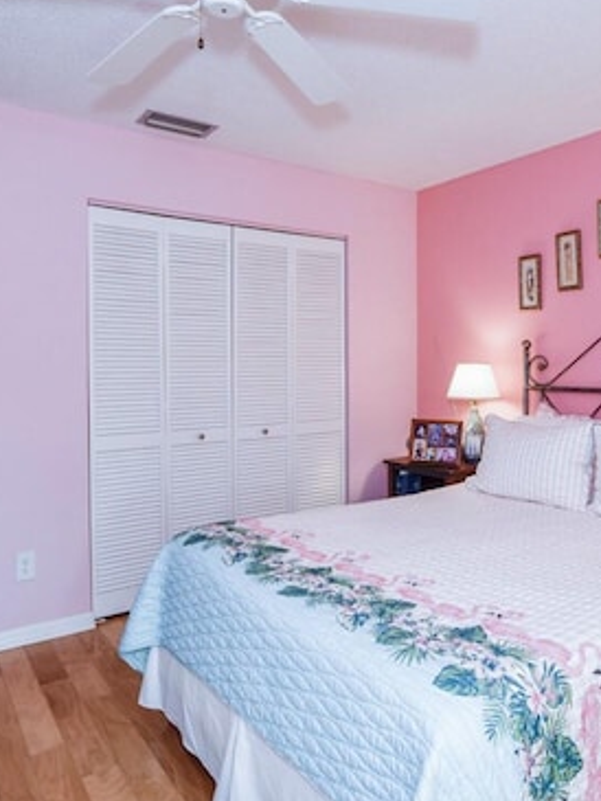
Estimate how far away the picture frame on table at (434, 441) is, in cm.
396.5
